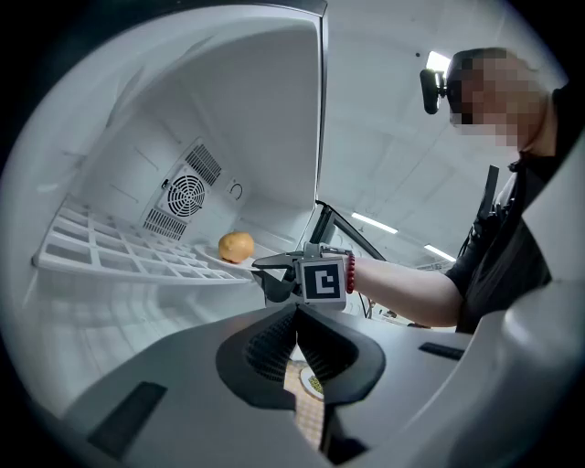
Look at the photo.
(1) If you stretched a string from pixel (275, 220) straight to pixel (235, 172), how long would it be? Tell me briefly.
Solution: Looks like 0.171 m.
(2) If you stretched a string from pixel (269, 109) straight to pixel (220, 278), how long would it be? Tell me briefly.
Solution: Looks like 0.241 m.
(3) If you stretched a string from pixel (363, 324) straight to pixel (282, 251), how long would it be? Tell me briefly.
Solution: Looks like 0.296 m.
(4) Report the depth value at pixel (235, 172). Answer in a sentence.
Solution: It's about 0.328 m away.
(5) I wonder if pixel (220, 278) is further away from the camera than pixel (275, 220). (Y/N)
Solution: N.
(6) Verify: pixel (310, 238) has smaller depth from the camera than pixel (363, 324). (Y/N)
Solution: N.
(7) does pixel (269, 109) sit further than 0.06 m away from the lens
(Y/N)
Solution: Y.
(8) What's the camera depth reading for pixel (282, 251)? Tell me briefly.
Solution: 0.358 m.
